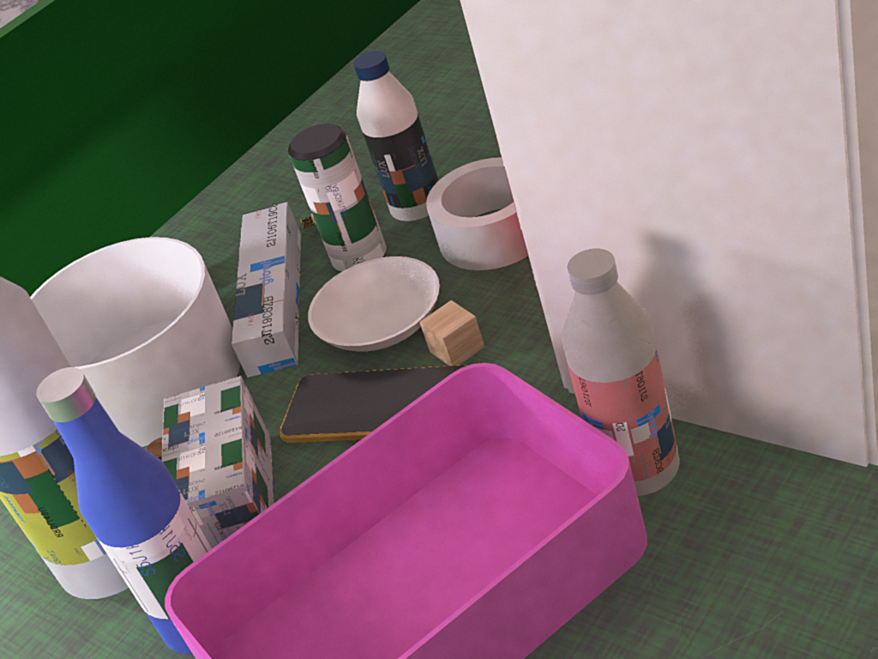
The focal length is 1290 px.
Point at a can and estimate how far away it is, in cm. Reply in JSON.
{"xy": [336, 196], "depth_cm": 112.4}
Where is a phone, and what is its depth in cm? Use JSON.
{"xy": [354, 402], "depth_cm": 103.5}
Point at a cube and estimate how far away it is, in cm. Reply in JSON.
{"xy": [452, 334], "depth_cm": 103.0}
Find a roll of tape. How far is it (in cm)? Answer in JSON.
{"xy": [480, 233], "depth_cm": 111.0}
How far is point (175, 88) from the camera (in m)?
1.490
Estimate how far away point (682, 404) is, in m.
0.926
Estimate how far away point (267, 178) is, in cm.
135.4
